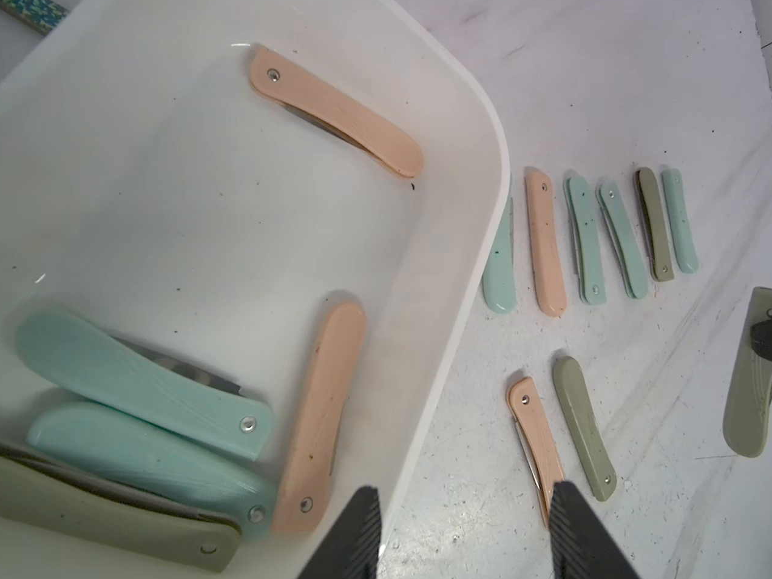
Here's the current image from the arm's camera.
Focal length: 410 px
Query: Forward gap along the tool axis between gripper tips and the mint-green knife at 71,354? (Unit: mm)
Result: 62 mm
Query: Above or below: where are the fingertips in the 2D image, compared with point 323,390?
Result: below
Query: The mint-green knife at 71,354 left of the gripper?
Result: yep
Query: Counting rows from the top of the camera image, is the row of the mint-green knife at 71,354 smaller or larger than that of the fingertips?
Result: smaller
